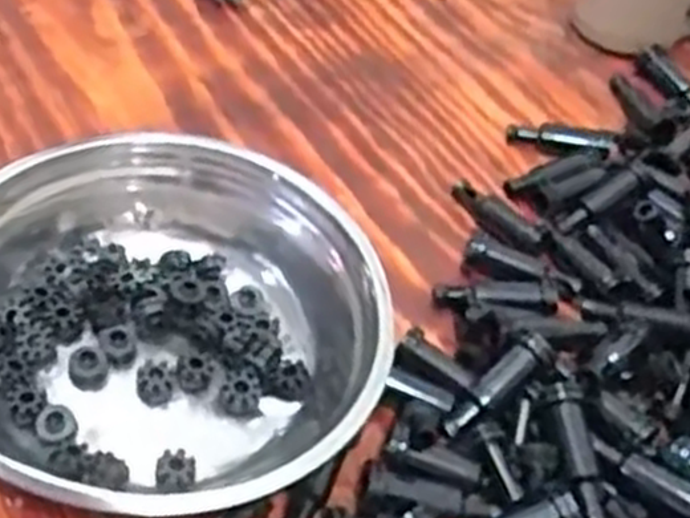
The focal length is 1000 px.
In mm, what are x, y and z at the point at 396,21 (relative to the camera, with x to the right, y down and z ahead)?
(41, -188, 789)

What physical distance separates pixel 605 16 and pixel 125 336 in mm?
482

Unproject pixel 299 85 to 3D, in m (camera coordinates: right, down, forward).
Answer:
(-0.032, -0.124, 0.707)

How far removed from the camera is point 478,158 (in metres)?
0.677

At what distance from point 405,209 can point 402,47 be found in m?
0.187

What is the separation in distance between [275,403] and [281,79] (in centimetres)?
28.2

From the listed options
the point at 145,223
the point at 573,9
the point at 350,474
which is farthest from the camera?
the point at 573,9

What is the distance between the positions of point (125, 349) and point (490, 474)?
18.7cm

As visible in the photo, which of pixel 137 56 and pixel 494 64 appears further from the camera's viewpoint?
pixel 494 64

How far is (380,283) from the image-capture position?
1.616 ft

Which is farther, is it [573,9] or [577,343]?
[573,9]

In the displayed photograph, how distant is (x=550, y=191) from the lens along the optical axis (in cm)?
64.7

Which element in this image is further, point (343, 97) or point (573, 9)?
point (573, 9)

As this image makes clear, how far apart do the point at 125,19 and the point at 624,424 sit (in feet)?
1.466

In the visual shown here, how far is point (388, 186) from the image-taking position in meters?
0.647

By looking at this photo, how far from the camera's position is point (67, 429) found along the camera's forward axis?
46.9 cm

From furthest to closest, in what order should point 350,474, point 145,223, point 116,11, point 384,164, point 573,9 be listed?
point 573,9 → point 116,11 → point 384,164 → point 145,223 → point 350,474

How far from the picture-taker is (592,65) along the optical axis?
31.15 inches

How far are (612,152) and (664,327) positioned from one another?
17.3cm

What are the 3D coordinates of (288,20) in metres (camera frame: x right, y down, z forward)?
(-0.043, -0.185, 0.765)

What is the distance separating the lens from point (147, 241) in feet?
1.798

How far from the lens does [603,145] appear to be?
2.284ft

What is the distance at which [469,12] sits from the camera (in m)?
0.816
